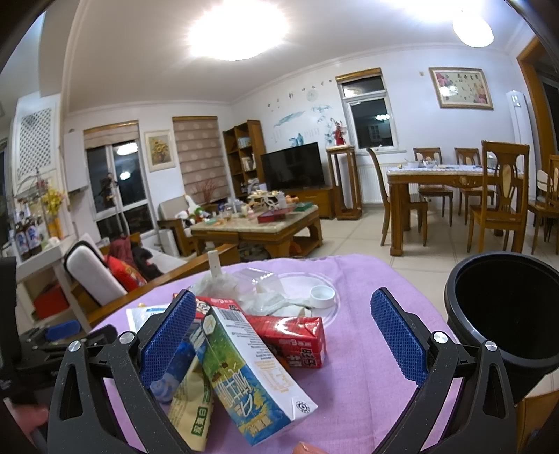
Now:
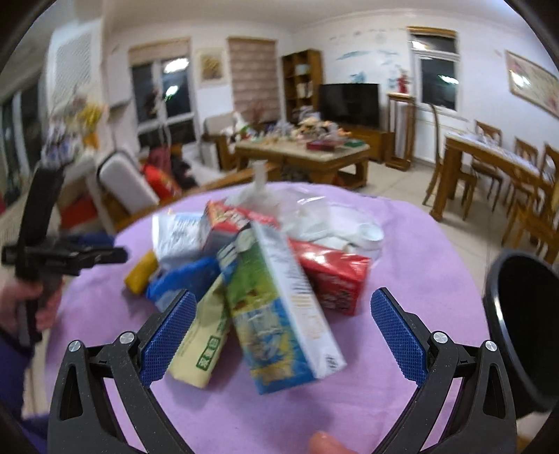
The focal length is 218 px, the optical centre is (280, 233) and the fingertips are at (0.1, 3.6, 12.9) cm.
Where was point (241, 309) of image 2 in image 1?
[218, 379]
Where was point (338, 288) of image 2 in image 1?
[299, 349]
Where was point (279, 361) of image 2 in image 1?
[258, 414]
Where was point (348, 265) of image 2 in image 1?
[304, 327]
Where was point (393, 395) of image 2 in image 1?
[377, 421]
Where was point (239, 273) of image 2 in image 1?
[210, 352]
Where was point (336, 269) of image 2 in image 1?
[294, 333]
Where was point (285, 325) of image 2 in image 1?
[254, 385]
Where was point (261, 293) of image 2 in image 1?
[230, 364]
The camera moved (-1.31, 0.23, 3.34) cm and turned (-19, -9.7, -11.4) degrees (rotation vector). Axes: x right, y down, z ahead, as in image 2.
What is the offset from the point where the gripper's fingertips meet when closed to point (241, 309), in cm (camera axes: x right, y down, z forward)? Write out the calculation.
Match in image 1: (218, 379)
Lens distortion: too large to triangulate
Estimated depth ≈ 13.8 cm
Right of the camera ≈ -2.6 cm
Down from the camera ≈ 5.1 cm
Offset = (right, down, depth) − fingertips = (-2.6, 5.1, 13.8) − (0.1, 3.6, 12.9) = (-2.7, 1.5, 0.9) cm
Is that point where the fingertips would close? maybe
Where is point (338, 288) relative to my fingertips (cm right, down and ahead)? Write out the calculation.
Match in image 1: (299, 349)
Lens distortion: too large to triangulate
Estimated depth ≈ 17.5 cm
Right of the camera ≈ 4.9 cm
Down from the camera ≈ 4.7 cm
Offset = (right, down, depth) − fingertips = (4.9, 4.7, 17.5) − (0.1, 3.6, 12.9) = (4.8, 1.1, 4.6) cm
Is that point where the fingertips would close? no
